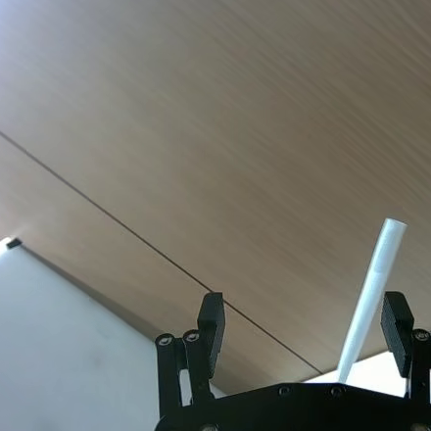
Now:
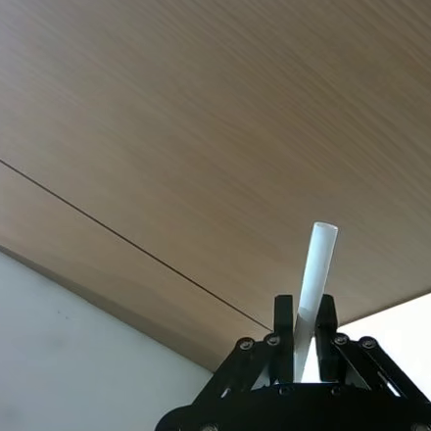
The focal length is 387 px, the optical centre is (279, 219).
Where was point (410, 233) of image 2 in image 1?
out of view
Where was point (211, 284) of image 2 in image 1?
[248, 309]
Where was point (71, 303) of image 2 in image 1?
[113, 324]
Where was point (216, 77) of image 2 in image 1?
[271, 114]
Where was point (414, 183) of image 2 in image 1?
out of view
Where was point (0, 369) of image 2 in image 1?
[45, 382]
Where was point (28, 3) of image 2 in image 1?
[118, 53]
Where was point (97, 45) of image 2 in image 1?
[170, 87]
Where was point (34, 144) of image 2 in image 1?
[102, 171]
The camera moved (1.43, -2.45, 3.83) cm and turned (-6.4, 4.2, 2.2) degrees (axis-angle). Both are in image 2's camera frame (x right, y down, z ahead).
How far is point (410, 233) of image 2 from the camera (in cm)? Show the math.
In image 1: out of view, so can't triangulate
Estimated depth ≈ 42.2 cm
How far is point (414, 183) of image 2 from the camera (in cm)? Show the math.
In image 1: out of view, so can't triangulate
Estimated depth ≈ 37.4 cm
